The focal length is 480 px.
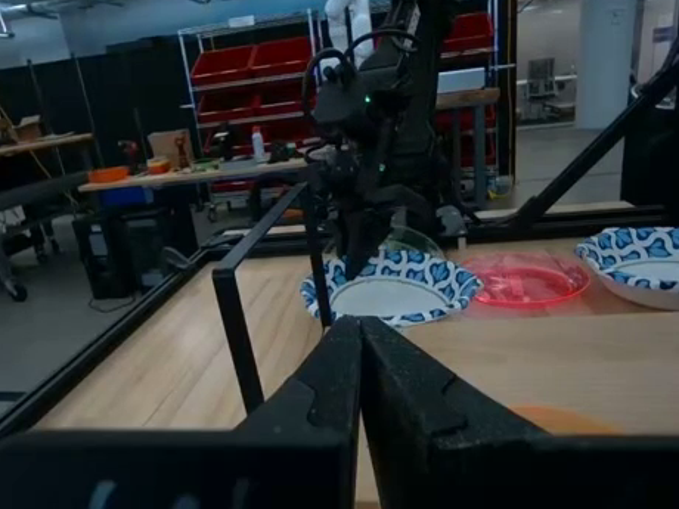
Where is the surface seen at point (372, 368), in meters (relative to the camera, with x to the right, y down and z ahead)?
(0.006, 0.021, 0.089)

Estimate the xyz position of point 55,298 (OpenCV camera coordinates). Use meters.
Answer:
(-2.085, 0.324, 3.404)

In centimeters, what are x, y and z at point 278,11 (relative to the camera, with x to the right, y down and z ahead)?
(-56.0, -220.8, 432.3)

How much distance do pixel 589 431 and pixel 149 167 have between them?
3333mm

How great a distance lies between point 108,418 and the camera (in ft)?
1.34

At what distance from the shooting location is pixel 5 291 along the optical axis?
12.102ft

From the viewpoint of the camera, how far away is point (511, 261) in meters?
0.65

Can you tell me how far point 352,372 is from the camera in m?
0.08

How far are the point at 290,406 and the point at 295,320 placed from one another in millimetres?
495

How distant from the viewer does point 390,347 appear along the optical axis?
88 millimetres

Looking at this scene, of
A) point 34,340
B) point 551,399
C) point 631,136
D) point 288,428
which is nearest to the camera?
point 288,428

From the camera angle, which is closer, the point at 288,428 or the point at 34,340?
the point at 288,428

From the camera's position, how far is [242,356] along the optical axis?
25.9 centimetres

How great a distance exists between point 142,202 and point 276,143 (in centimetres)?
103.5

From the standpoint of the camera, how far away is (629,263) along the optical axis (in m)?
0.57

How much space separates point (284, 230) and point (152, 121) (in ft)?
12.14

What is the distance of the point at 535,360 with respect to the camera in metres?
0.34

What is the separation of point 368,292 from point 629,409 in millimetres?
296

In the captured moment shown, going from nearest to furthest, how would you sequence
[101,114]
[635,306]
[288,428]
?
1. [288,428]
2. [635,306]
3. [101,114]

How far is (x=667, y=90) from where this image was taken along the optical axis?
0.66 meters

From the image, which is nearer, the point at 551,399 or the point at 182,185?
the point at 551,399

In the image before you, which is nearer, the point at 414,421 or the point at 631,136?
the point at 414,421

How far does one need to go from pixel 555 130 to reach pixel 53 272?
16.504 feet
